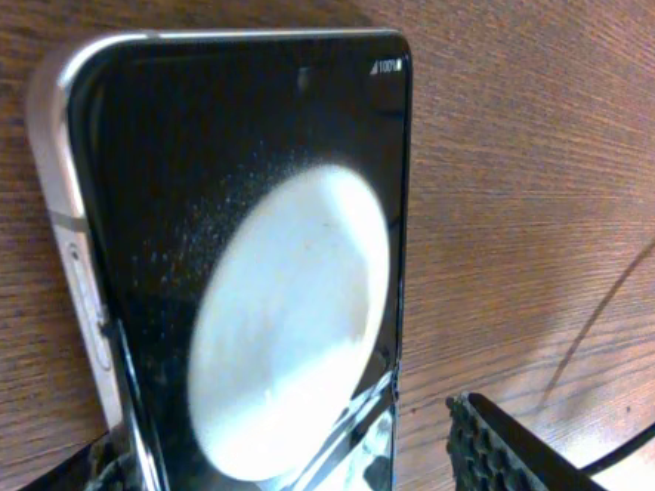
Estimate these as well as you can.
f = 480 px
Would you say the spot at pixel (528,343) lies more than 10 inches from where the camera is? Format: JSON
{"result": false}
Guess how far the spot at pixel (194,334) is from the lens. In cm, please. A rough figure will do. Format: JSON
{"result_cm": 8}
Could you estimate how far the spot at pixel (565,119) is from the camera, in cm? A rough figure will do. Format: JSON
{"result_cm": 14}
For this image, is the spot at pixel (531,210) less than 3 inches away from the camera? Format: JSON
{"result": false}
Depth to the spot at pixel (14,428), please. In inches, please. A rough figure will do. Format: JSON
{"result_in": 3}
